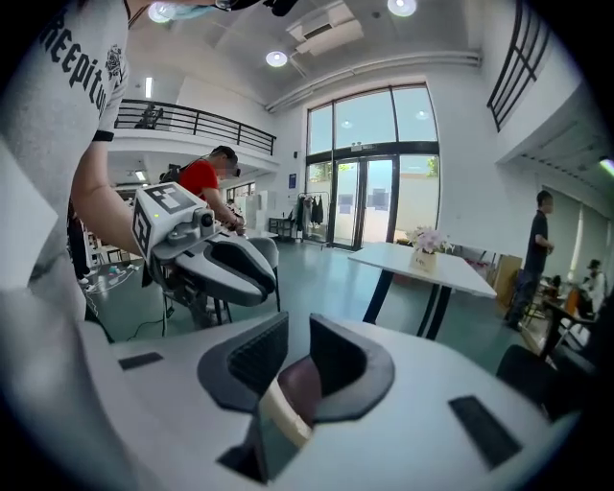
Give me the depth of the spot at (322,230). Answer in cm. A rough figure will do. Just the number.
420
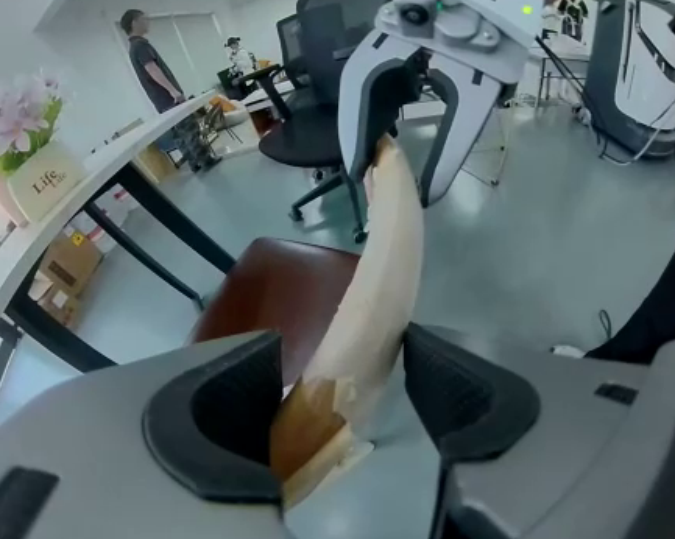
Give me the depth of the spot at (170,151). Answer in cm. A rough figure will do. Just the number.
267
